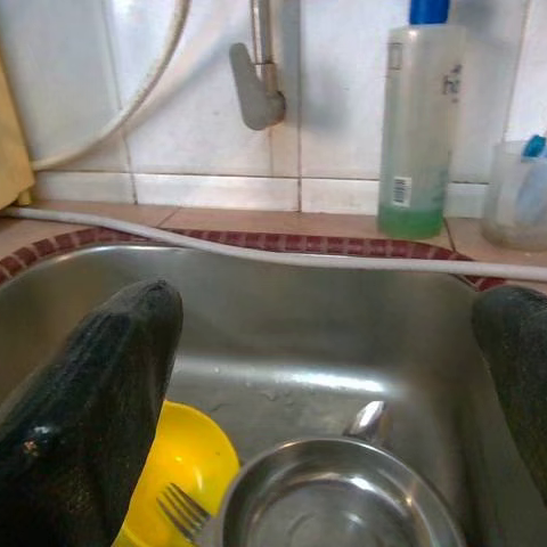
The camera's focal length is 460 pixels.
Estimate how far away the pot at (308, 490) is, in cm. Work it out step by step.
Physical span ≈ 15.3 cm
Opposite edges: (230, 490), (435, 490)
Span in the image = 435 - 230 = 205 px
Depth = focal length * physical span / span in the image = 460 * 15.3 / 205 = 34.3 cm
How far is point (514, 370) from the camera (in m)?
0.084
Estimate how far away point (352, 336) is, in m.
0.430
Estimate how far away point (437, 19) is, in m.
0.353
